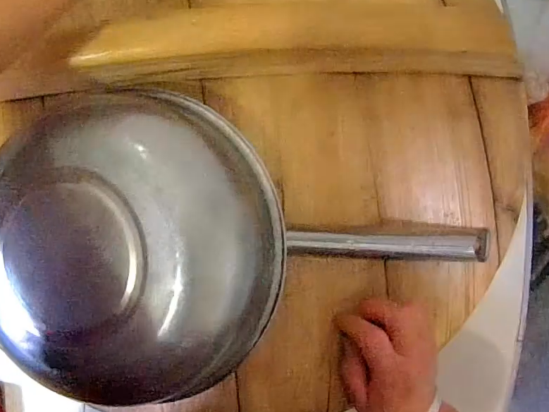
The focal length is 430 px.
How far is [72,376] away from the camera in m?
0.214

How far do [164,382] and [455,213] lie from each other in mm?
287

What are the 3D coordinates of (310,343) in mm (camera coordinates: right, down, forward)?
(33, 110, 337)

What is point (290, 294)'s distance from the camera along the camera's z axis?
0.337m

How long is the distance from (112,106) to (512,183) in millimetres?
374

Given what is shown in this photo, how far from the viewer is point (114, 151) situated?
21.1cm

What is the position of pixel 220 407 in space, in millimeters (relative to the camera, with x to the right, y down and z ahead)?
(-37, 163, 322)

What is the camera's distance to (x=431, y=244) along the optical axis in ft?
1.079

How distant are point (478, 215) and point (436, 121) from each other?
96mm

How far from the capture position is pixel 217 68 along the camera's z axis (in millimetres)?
323

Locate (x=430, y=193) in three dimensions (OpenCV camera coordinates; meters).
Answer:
(0.141, -0.010, 0.370)

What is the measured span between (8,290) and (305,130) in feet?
0.817

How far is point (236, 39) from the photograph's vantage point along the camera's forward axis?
0.285 meters

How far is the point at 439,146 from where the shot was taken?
374mm

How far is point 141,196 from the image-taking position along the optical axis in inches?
8.10

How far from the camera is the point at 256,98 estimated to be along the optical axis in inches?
13.29
